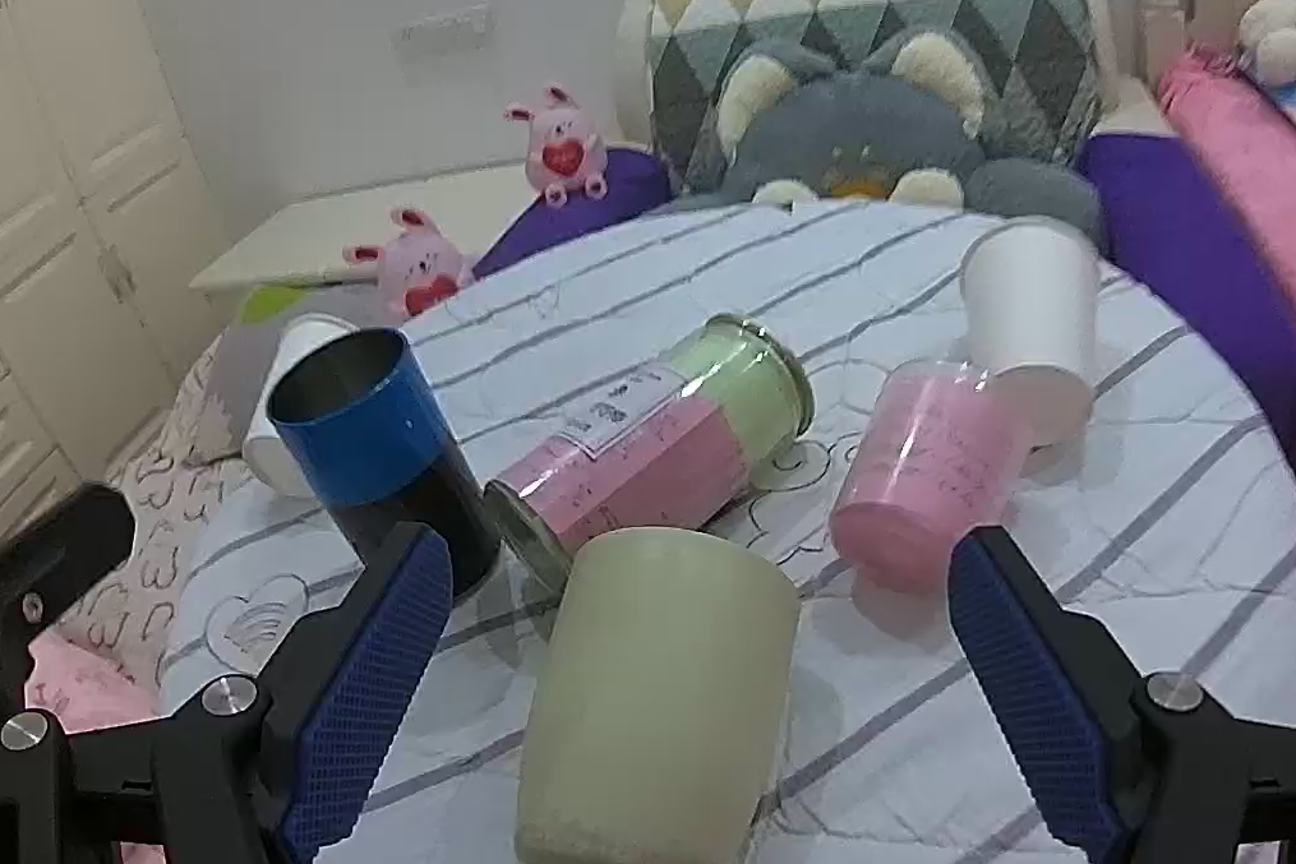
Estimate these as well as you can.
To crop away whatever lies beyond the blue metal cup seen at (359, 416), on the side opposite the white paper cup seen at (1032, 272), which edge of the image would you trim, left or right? Left
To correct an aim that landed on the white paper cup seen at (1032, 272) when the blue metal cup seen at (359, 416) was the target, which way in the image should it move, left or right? Left
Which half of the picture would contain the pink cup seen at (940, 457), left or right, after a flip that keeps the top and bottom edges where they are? Left
